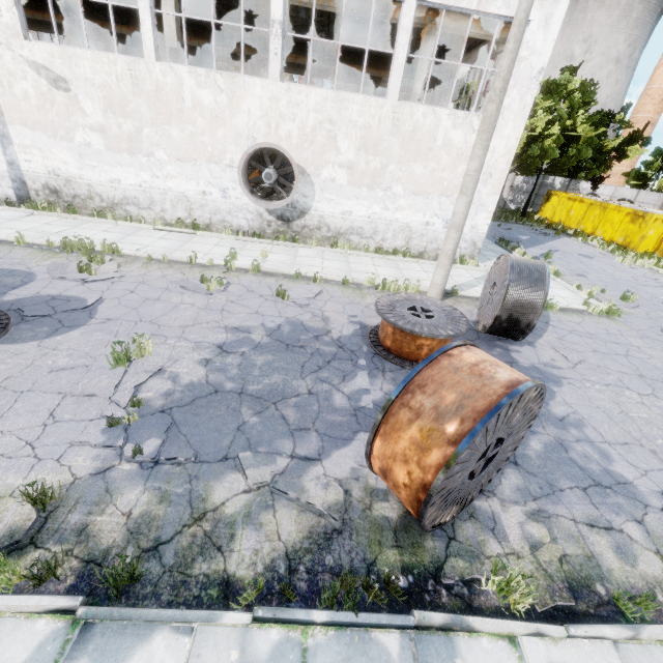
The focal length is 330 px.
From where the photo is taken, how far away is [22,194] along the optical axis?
510 inches

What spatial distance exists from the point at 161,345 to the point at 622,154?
42.5 m

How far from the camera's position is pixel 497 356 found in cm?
790

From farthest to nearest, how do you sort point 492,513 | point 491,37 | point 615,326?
point 491,37 > point 615,326 > point 492,513

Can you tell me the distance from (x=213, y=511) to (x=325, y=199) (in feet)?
39.0

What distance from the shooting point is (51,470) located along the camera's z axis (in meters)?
4.04

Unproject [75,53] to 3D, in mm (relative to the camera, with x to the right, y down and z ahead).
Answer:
(-8381, -9092, 10836)

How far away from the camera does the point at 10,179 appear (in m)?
12.7

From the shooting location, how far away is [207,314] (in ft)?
25.7

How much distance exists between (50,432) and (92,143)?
12248 mm

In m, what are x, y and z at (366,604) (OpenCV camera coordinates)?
(0.34, 2.71, 3.29)

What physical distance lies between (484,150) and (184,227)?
11206mm

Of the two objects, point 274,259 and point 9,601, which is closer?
point 9,601

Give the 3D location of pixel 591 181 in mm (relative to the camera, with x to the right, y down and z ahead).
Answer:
(26738, -15424, 34156)

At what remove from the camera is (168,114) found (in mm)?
11695

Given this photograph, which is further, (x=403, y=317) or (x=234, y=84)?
(x=234, y=84)

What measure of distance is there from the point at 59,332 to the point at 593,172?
44.3 m

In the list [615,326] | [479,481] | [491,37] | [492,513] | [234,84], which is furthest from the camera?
[491,37]

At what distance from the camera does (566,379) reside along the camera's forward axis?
24.3ft

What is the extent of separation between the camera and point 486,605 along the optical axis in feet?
11.2

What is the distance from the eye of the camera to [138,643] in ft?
9.27

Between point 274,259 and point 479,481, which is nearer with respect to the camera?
point 479,481

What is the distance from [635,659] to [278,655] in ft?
11.2
